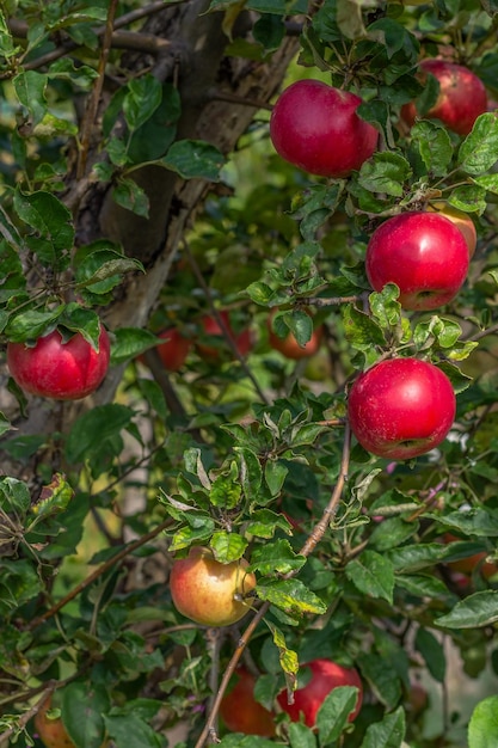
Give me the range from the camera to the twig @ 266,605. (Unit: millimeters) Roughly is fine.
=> 1045mm
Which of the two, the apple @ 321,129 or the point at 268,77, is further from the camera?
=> the point at 268,77
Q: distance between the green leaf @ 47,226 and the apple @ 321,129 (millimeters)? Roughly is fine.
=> 206mm
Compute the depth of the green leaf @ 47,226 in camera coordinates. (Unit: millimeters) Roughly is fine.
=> 1095mm
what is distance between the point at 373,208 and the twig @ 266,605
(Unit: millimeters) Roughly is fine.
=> 284mm
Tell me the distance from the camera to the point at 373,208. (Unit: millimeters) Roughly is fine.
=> 1085mm
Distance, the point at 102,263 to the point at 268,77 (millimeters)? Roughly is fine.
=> 392mm
